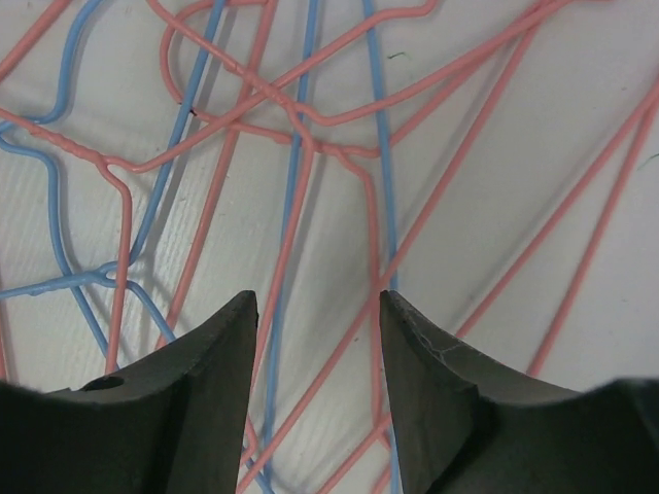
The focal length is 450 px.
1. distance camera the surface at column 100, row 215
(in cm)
20.6
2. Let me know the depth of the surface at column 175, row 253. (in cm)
21.0
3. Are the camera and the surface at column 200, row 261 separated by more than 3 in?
yes
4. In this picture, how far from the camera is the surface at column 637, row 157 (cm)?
22.1
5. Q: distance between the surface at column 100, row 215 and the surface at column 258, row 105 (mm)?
90
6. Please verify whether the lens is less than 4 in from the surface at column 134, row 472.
yes
